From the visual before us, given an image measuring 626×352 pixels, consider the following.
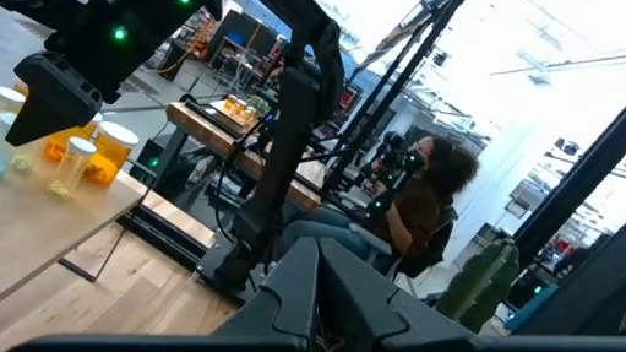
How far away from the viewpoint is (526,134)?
16.010 feet

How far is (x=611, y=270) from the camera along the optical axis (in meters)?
2.608

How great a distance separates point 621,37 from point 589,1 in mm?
499

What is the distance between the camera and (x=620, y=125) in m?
0.597

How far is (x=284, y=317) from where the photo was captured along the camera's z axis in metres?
0.063

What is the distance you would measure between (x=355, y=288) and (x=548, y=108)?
5490mm

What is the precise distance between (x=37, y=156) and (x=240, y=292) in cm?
38.7

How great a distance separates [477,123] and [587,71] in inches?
46.30

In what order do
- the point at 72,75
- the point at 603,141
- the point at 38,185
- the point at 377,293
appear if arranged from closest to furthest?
the point at 377,293 → the point at 72,75 → the point at 38,185 → the point at 603,141

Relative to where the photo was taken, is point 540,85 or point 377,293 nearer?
point 377,293

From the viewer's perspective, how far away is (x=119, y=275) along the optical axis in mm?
558

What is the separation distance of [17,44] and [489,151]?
17.020 ft

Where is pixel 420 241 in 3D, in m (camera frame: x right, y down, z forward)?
(0.494, 0.301, 1.857)

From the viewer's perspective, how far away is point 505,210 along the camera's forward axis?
16.298 feet

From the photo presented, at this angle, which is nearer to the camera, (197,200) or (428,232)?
(428,232)

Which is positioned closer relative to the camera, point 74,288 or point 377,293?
point 377,293

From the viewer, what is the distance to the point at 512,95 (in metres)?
4.906

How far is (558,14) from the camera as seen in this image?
13.794ft

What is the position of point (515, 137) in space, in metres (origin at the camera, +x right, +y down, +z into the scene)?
(2.413, -0.451, 4.918)

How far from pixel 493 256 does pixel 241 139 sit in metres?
1.386

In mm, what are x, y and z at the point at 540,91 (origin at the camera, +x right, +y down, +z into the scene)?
(2636, -978, 4790)

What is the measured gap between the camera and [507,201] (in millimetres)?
4953

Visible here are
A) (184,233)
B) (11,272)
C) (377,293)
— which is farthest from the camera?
(184,233)
